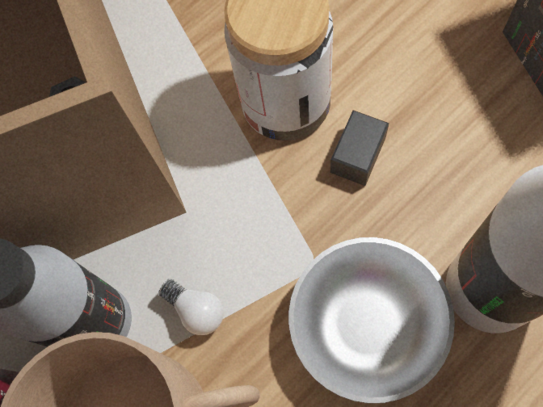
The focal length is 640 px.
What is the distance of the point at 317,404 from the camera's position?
1.313ft

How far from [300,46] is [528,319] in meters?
0.200

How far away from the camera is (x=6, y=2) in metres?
0.515

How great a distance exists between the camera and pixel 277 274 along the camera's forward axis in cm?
42.9

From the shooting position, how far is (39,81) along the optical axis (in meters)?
0.489

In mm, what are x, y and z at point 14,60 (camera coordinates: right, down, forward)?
(-195, -109, 497)

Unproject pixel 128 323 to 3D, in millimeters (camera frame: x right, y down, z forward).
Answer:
(-92, 77, 419)

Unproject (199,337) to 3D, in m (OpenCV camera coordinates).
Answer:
(-0.046, 0.087, 0.420)

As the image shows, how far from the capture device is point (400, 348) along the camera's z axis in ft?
1.325

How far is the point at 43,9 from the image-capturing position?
1.675 ft

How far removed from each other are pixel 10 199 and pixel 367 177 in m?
0.220

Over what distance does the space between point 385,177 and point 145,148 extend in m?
0.179

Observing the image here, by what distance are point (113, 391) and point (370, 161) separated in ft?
0.723

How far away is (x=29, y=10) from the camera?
0.511m

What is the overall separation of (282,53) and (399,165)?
0.451 ft

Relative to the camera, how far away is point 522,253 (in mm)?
279

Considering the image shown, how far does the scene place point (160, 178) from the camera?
0.385 metres
